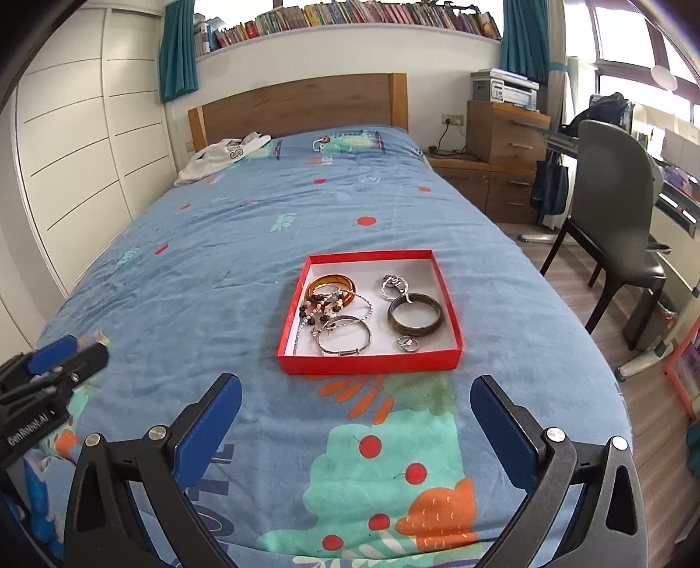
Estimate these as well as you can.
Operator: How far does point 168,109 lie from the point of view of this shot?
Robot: Maybe 1.325 m.
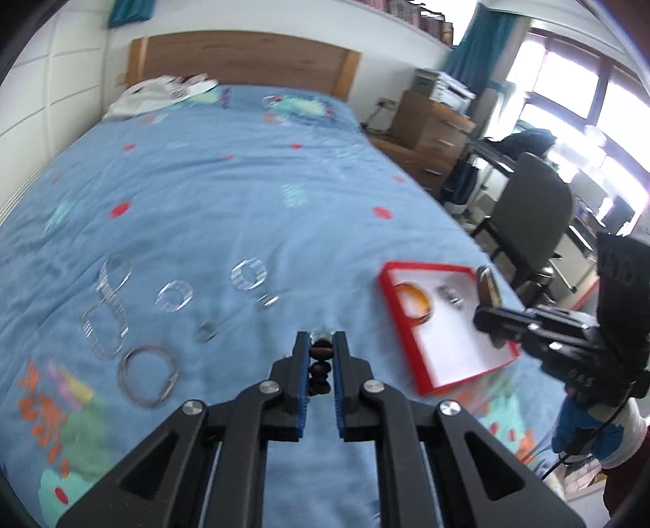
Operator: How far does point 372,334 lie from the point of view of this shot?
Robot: Maybe 0.306 m.
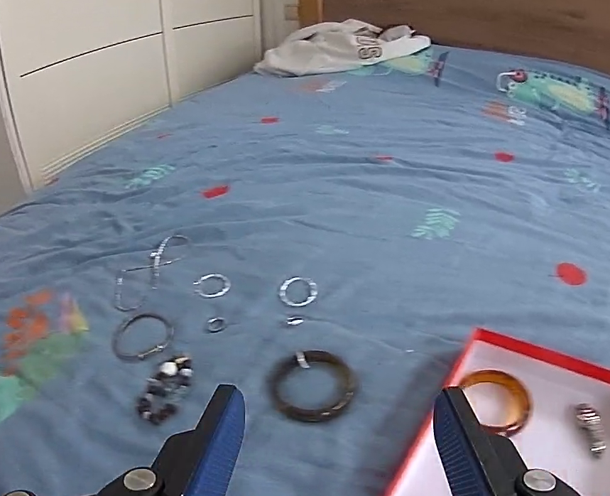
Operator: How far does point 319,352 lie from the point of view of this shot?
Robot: Maybe 0.411 m.
